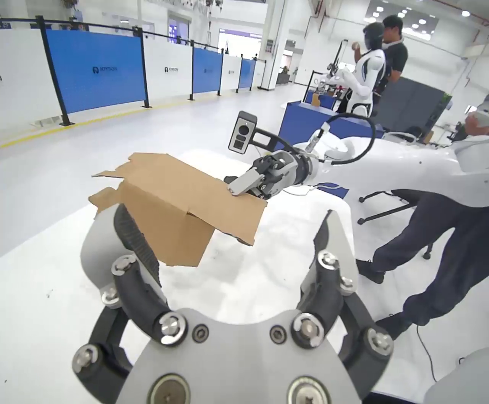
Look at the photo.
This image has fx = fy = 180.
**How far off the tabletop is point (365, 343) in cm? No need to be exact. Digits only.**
24

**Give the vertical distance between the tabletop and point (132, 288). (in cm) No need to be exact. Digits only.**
24

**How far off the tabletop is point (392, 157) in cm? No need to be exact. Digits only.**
23

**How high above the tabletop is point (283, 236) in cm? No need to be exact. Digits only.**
0

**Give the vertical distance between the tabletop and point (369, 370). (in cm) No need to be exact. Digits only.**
24

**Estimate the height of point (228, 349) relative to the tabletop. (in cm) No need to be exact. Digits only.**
24

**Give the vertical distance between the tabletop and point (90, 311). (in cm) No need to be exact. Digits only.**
0

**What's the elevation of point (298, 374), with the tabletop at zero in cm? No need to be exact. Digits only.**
25

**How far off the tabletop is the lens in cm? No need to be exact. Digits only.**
31

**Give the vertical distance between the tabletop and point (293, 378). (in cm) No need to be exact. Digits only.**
24

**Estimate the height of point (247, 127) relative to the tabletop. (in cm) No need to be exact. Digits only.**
22

